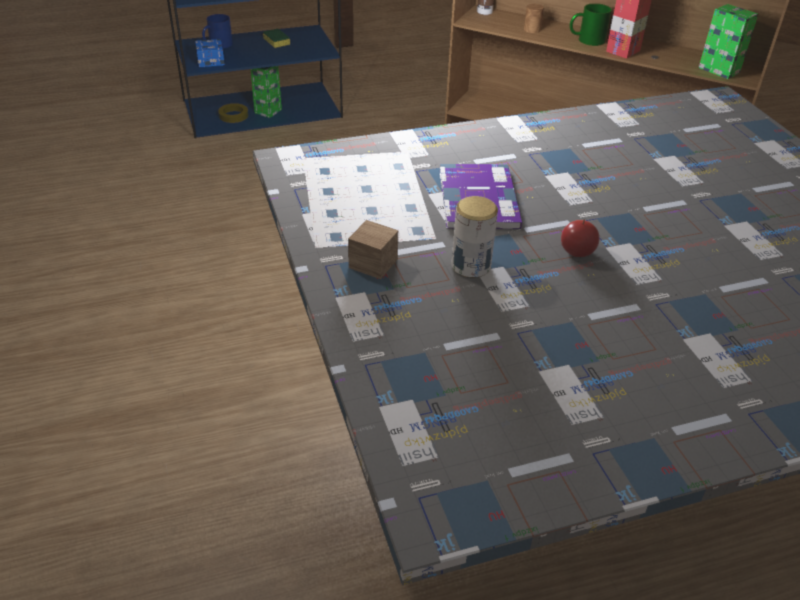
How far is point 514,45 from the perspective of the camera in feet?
8.347

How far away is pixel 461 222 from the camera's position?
4.187 feet

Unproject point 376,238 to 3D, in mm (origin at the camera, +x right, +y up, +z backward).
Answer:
(-38, 99, -1314)

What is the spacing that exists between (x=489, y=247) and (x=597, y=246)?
0.200 meters

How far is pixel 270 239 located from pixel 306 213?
1.096m

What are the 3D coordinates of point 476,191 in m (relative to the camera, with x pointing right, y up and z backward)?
(0.142, 0.201, -1.510)

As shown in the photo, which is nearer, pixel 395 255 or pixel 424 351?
pixel 424 351

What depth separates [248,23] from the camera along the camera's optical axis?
3.825m

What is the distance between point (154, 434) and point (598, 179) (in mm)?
1173

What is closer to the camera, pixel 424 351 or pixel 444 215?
pixel 424 351

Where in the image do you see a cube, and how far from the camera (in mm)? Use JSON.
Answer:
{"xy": [373, 249], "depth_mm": 1299}

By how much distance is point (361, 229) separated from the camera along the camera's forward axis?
1.331 m

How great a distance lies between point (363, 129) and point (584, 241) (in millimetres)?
1872

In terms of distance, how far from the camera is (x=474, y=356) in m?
1.199

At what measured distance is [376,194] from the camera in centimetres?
152.1

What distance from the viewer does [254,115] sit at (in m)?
3.126

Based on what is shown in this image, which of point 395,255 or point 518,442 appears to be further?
point 395,255

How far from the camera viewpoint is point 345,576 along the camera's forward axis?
1.667 meters
